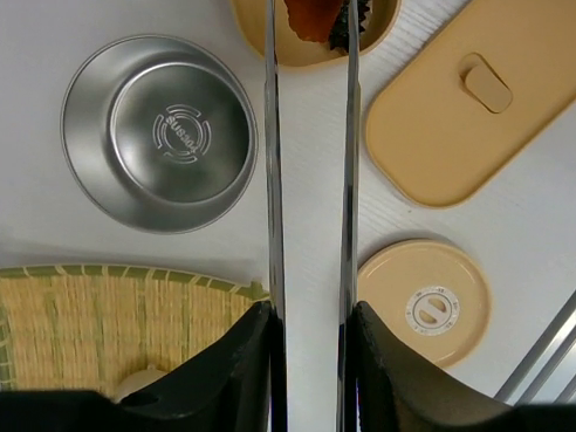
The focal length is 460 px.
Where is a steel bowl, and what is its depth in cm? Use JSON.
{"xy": [157, 122], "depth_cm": 32.0}
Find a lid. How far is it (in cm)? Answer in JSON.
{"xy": [529, 43], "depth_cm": 31.2}
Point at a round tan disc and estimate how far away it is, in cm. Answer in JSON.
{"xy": [423, 286], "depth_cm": 35.7}
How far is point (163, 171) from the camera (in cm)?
32.8
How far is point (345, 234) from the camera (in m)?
0.349
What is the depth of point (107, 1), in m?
0.300
